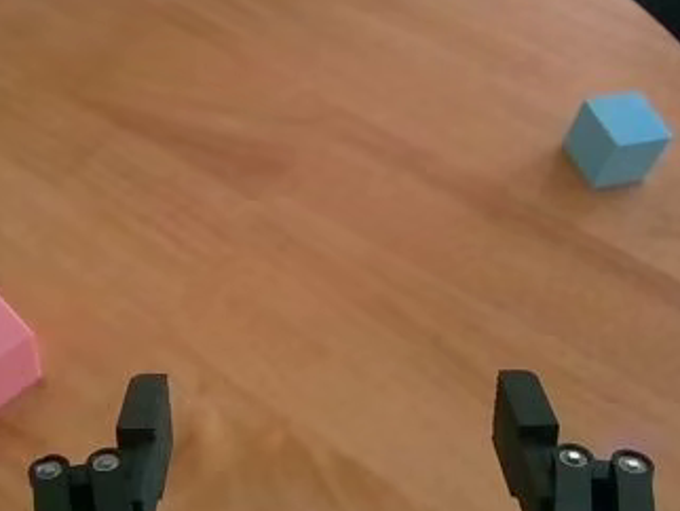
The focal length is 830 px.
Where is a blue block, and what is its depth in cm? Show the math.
Position in the image: (617, 140)
Opposite edges: (587, 100), (644, 176)
Apparent size = √((644 − 587)² + (176 − 100)²) = 95 px
Real size ≈ 4.5 cm
Distance from the camera = focal length × real size / apparent size = 830 × 4.5 / 95 = 39.3 cm
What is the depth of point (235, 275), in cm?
33.3
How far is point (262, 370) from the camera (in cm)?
30.6
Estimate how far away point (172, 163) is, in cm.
36.9
